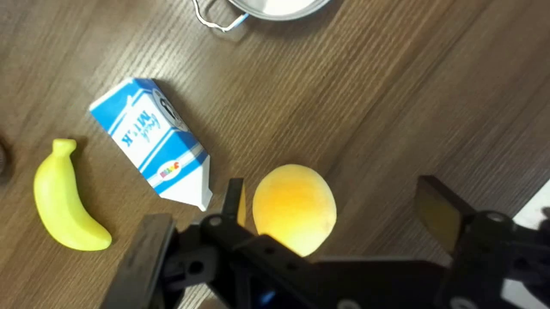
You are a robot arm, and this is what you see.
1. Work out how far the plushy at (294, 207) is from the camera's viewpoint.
roughly 20.6 cm
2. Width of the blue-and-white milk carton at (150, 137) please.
roughly 4.6 cm
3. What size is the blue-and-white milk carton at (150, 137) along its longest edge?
roughly 10.5 cm
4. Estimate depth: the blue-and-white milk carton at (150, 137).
roughly 21.5 cm
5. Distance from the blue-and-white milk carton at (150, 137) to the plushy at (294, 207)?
roughly 10.9 cm
